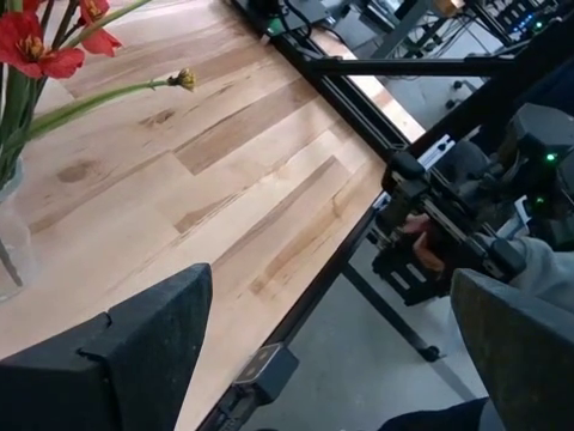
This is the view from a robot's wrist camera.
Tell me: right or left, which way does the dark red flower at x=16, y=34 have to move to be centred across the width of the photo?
right
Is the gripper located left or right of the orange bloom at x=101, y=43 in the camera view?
right
